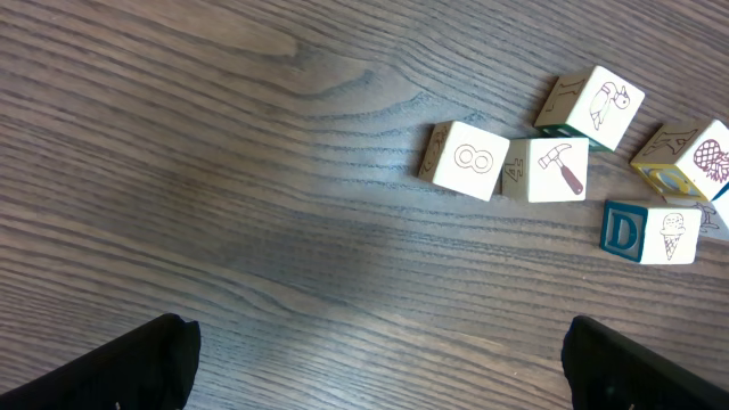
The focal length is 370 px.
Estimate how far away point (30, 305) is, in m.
0.187
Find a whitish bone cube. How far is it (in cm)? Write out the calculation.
Location: (649, 229)
Opposite edges: (647, 263), (653, 204)
Size in the image = √((653 − 647)² + (263 − 204)²) = 59 px
Physical size ≈ 3.1 cm
Depth = focal length × physical size / size in the image = 370 × 3.1 / 59 = 19.4 cm
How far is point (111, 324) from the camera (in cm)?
19.3
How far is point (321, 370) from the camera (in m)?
0.211
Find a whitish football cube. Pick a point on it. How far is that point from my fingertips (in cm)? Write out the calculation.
Where the fingertips would meet: pixel (362, 336), depth ≈ 9.5 cm
Whitish football cube: pixel (467, 149), depth ≈ 17.0 cm
Ahead = object depth − fingertip depth = 17.0 − 9.5 = 7.5 cm
Right of the fingertips ≈ 4.8 cm
Down from the fingertips ≈ -6.0 cm
Distance = √(ahead² + right² + down²) = √(7.5² + 4.8² + (-6.0)²) = 10.7 cm
